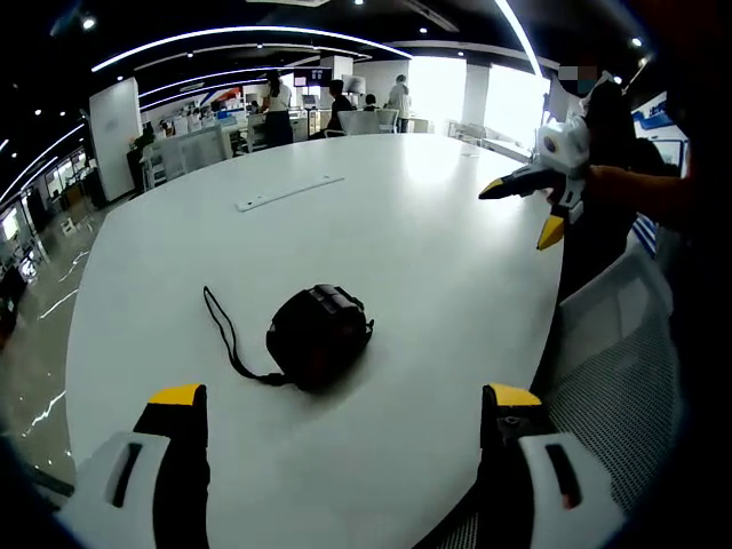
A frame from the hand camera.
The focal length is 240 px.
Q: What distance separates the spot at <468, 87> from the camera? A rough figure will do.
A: 137 inches
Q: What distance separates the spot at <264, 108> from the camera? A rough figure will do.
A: 89 inches
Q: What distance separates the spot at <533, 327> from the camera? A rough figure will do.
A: 10 inches
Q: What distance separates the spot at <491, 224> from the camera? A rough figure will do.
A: 19 inches
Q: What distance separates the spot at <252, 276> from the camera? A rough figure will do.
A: 13 inches
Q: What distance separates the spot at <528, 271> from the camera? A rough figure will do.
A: 14 inches
